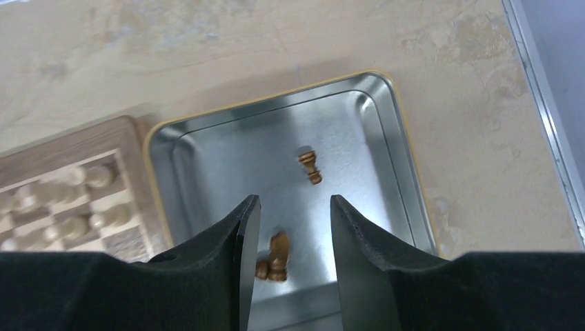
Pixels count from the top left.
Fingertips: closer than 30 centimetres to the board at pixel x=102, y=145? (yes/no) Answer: yes
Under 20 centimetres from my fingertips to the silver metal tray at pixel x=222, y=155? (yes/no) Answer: yes
